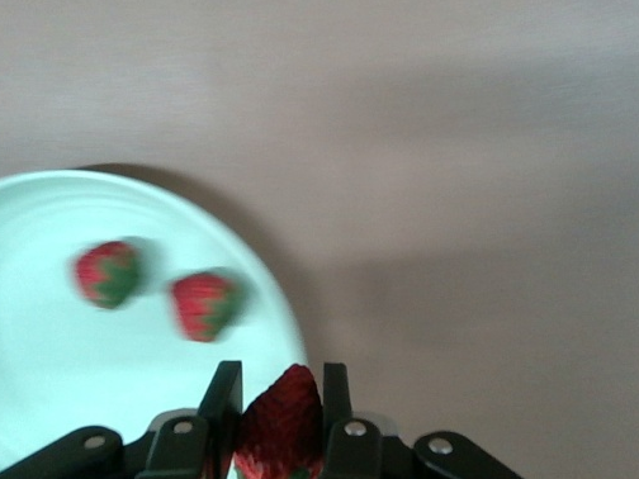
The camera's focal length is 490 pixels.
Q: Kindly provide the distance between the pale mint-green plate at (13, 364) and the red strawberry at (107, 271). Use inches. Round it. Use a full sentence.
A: In the real scene, the pale mint-green plate at (13, 364) and the red strawberry at (107, 271) are separated by 4 in, point to point.
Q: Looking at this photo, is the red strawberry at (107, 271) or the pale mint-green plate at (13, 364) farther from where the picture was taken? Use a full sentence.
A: In terms of distance to the camera, between the red strawberry at (107, 271) and the pale mint-green plate at (13, 364) the larger belongs to the pale mint-green plate.
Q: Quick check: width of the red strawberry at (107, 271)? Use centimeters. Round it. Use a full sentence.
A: A gripper closing on the red strawberry at (107, 271) needs an opening of about 3 cm.
